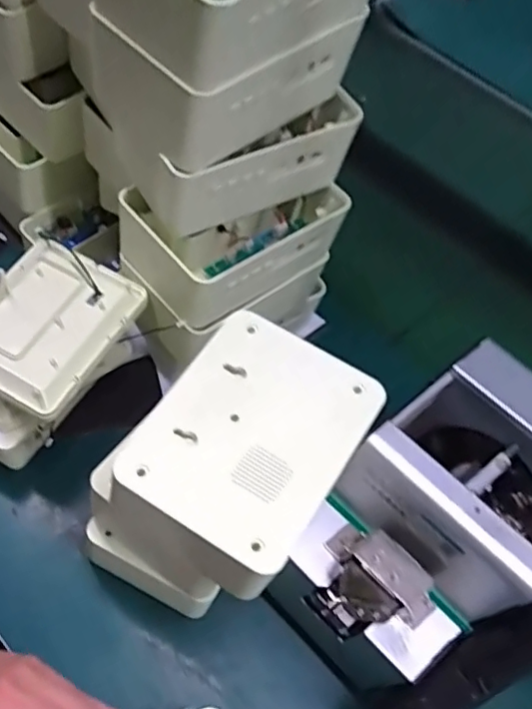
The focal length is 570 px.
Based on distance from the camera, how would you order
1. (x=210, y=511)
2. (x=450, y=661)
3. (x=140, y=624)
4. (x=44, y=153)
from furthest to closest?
(x=44, y=153), (x=140, y=624), (x=450, y=661), (x=210, y=511)

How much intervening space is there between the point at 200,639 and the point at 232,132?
1.114 ft

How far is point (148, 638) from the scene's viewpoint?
38.7 centimetres

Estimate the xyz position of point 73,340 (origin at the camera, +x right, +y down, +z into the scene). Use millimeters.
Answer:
(-142, -10, 411)

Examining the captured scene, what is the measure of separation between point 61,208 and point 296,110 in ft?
0.805

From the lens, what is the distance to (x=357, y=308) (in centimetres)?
61.6

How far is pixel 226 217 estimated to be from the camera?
1.428ft

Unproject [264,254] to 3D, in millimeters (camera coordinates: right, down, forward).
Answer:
(-8, -63, 436)

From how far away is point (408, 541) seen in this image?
1.260 ft

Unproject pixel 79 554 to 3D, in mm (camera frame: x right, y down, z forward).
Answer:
(-144, 155, 407)

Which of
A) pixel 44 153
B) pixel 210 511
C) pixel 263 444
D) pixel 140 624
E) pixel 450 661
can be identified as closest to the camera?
pixel 210 511

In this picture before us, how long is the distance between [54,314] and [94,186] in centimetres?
18.6

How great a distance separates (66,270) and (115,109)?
0.110m

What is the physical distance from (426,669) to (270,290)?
0.287 meters

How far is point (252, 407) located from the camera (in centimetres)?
32.7

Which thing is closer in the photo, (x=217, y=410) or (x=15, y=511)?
(x=217, y=410)

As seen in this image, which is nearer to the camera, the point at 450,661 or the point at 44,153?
the point at 450,661

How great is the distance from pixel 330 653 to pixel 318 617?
0.094 ft

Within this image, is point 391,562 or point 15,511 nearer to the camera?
point 391,562

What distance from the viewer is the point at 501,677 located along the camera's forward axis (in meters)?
0.347

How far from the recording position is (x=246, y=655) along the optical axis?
0.392m

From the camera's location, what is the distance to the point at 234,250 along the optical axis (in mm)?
451

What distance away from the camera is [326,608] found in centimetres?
37.6
